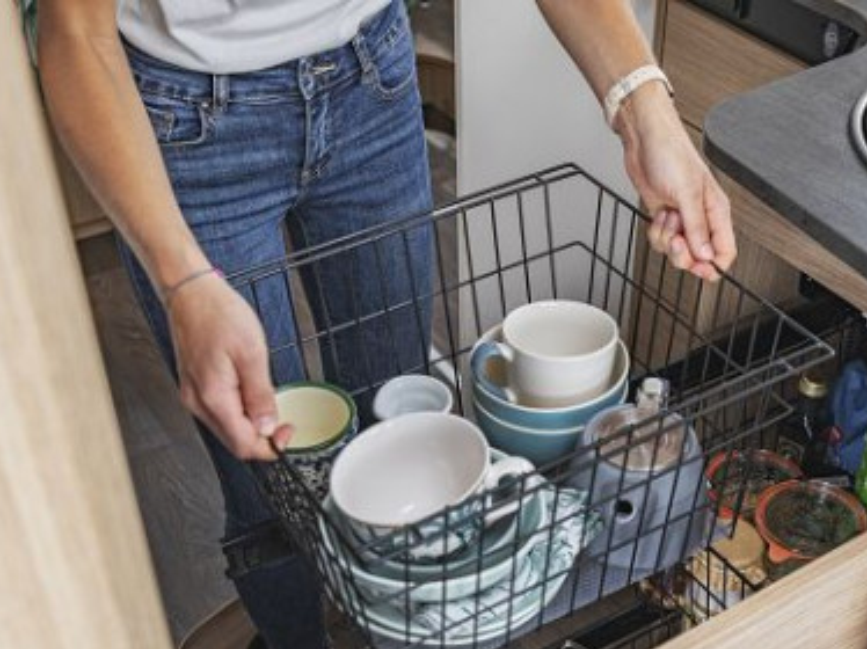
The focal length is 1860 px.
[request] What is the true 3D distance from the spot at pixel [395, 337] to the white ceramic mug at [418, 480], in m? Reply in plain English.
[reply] It comes to 0.43 metres.
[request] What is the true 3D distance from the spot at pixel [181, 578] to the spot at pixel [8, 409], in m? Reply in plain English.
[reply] It comes to 1.71 metres.
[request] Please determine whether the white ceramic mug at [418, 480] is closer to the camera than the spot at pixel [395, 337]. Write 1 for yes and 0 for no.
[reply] 1
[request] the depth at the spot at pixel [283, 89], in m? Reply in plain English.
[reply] Looks like 1.68 metres.
